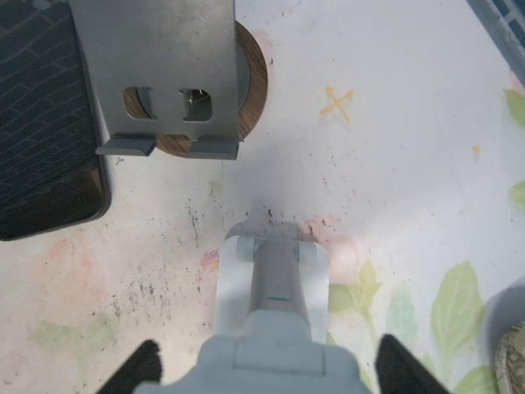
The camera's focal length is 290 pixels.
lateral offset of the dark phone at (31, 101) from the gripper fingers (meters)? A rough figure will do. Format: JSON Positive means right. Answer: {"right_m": -0.14}
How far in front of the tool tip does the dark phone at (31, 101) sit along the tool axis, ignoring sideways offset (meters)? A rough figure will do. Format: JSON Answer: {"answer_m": 0.12}
